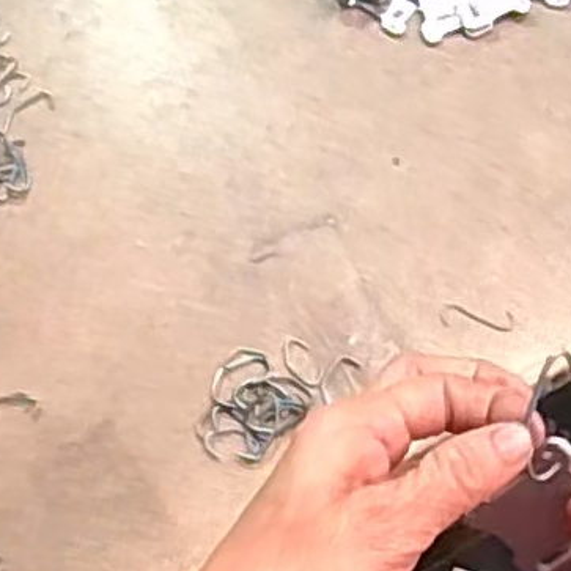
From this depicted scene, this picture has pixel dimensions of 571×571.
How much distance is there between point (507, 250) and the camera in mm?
503

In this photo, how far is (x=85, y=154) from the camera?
0.552 m

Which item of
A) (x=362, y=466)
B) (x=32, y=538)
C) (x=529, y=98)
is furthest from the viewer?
(x=529, y=98)

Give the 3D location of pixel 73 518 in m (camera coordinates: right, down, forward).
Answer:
(-0.100, 0.110, 0.469)

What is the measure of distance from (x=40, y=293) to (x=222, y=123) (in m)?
0.140

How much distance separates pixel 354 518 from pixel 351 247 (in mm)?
262

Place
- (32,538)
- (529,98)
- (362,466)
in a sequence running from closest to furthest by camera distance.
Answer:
(362,466) → (32,538) → (529,98)

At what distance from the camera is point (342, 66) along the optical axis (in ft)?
1.846

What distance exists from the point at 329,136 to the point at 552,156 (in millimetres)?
128

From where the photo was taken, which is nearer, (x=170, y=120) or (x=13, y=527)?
(x=13, y=527)

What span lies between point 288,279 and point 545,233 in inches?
5.57

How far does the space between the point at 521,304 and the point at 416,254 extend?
0.205 feet

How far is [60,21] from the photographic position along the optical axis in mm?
594

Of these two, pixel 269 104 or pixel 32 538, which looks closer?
pixel 32 538

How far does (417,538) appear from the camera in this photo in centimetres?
26.7

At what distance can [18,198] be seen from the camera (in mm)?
543

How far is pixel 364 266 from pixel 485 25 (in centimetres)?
17.6

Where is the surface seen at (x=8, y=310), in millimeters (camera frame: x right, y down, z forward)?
(-145, 12, 516)

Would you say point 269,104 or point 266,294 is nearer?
point 266,294

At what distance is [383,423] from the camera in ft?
0.930

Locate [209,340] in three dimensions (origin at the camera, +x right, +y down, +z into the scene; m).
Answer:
(-0.038, 0.028, 0.496)

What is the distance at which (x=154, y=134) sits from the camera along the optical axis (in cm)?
55.3

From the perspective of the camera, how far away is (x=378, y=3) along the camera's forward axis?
0.574 meters
